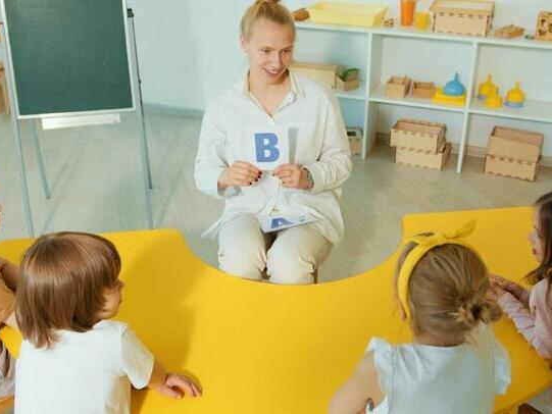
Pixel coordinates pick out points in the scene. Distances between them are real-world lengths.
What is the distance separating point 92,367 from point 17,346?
336 mm

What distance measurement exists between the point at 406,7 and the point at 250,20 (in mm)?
2029

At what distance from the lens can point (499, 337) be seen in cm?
160

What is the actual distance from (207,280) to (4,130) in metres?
3.44

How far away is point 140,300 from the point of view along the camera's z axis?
174 centimetres

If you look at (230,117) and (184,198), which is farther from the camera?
(184,198)

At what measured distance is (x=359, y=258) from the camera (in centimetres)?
316

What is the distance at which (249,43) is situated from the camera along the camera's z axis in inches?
85.3

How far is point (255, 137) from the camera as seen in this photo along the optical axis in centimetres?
206

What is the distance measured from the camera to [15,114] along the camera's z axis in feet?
9.84

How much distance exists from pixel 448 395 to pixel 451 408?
27 millimetres

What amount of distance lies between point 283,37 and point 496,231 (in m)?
0.90

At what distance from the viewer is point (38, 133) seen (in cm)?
464

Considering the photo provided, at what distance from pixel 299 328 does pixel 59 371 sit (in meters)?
0.57

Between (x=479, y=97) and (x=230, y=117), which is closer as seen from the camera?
(x=230, y=117)

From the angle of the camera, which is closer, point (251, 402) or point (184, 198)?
point (251, 402)

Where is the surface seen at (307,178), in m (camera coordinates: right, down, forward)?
(0.10, -0.09, 2.17)

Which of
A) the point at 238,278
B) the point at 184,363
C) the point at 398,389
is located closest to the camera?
the point at 398,389

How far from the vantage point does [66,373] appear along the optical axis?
1.37 metres

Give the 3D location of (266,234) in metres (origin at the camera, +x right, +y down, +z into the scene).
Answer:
(-0.03, 0.09, 2.25)

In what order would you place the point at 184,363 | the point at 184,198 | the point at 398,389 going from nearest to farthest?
the point at 398,389 < the point at 184,363 < the point at 184,198

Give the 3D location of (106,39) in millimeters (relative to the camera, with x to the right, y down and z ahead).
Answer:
(-788, -781, 3044)

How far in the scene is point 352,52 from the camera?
4293 millimetres
